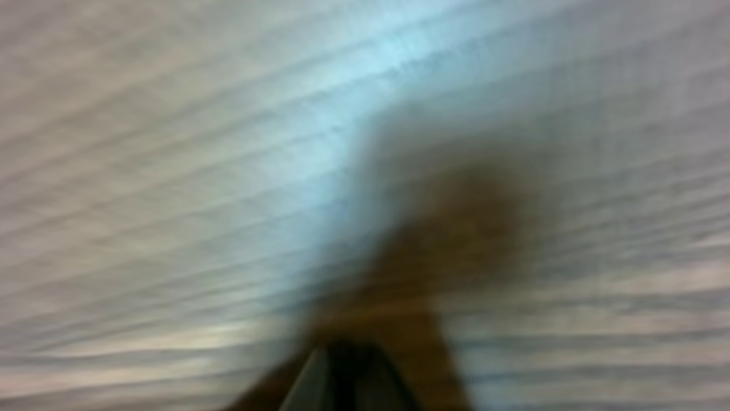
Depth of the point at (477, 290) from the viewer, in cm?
11.9 cm.

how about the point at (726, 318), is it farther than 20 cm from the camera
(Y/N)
N.

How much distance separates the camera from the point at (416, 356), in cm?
12.3 cm.

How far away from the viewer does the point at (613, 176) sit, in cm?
11.3 cm.

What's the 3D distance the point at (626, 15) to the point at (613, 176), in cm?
3.6 cm.

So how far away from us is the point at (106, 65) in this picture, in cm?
12.3 cm.

